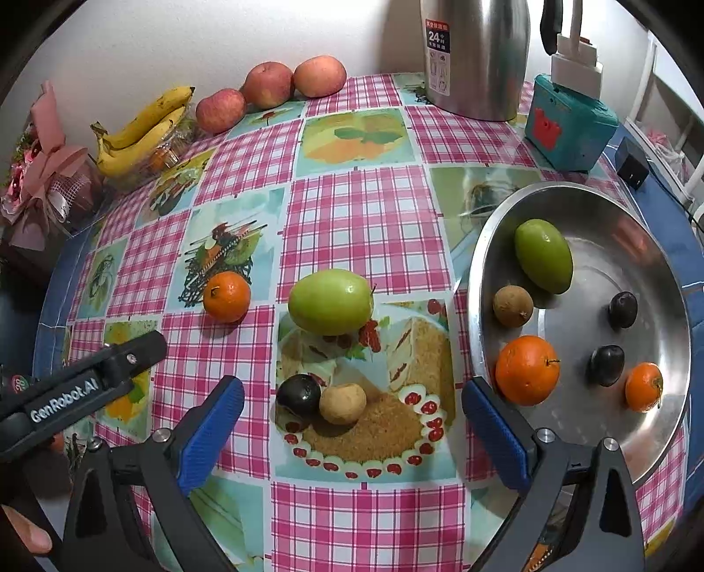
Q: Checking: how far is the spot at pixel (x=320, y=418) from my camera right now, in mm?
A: 156 millimetres, roughly.
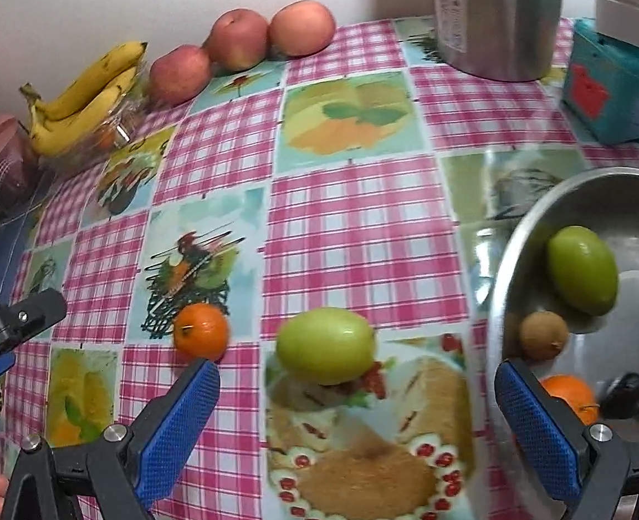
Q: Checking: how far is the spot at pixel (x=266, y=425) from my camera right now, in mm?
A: 177 millimetres, roughly.
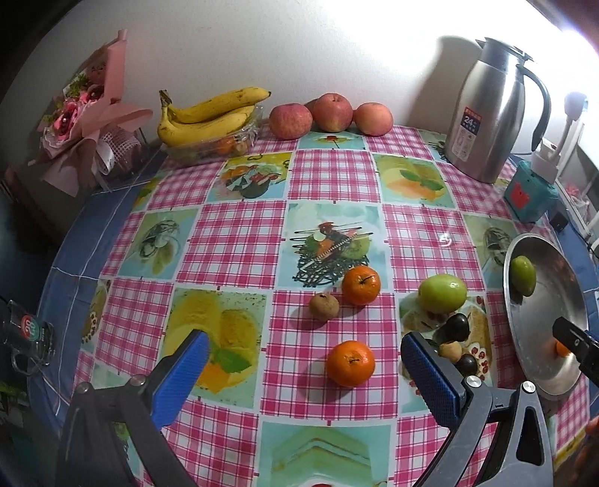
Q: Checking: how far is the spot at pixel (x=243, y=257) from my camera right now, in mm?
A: 256 millimetres, roughly.
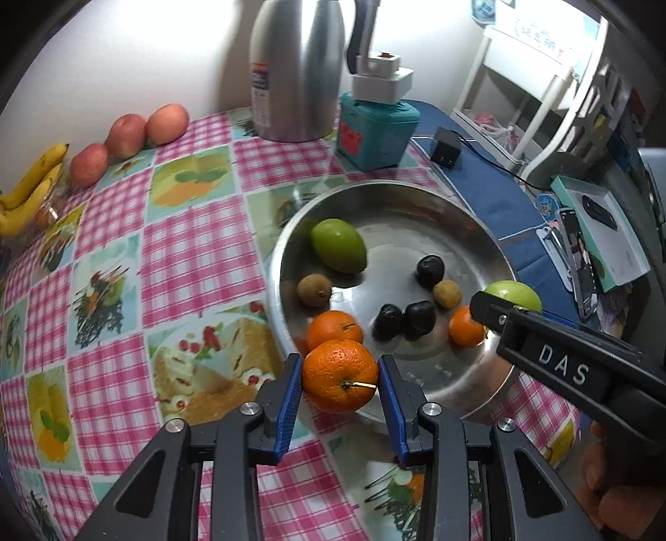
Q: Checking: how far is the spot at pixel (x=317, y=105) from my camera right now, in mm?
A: 272 millimetres, roughly.
